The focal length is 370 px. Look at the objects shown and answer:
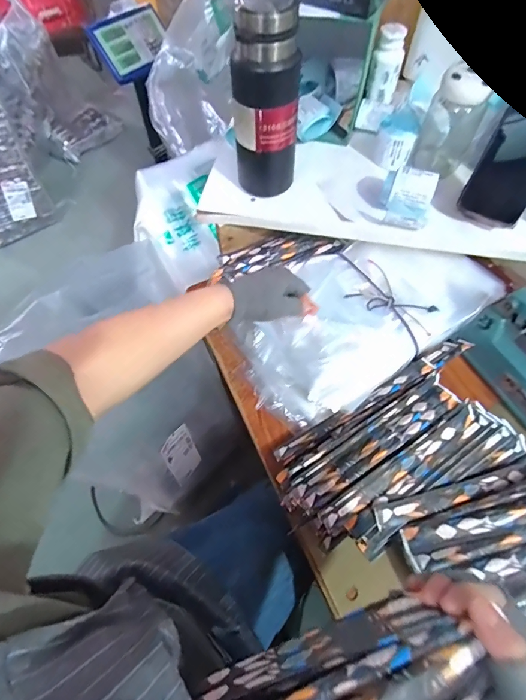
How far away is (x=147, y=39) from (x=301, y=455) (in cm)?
130.2

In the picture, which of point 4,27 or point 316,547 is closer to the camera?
point 316,547

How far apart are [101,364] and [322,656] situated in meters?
0.286

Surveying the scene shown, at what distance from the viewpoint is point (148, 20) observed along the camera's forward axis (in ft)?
3.657

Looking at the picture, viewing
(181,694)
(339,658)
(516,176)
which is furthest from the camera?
(516,176)

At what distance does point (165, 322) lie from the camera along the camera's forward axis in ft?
1.258

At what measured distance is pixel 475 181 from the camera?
1.571ft

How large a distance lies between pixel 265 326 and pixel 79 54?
7.266 feet

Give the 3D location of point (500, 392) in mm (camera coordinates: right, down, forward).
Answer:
(321, 57, 505)

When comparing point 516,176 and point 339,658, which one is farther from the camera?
point 516,176

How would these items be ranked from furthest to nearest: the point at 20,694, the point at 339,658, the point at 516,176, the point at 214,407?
the point at 214,407
the point at 516,176
the point at 339,658
the point at 20,694

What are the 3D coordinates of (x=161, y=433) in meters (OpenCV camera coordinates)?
(-0.218, 0.179, 0.801)

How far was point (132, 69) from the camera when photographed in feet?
3.671

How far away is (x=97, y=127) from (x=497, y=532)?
1859 mm

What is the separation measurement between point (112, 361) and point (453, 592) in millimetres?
325

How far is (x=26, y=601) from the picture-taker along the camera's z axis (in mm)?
205

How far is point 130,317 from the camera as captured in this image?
14.49 inches

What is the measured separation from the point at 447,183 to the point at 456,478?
424 millimetres

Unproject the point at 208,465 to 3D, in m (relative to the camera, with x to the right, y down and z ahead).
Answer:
(-0.124, 0.265, 0.854)

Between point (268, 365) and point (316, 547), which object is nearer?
point (316, 547)

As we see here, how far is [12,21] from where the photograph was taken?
132.7cm

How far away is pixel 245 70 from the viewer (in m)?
0.421

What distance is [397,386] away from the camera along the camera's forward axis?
484mm
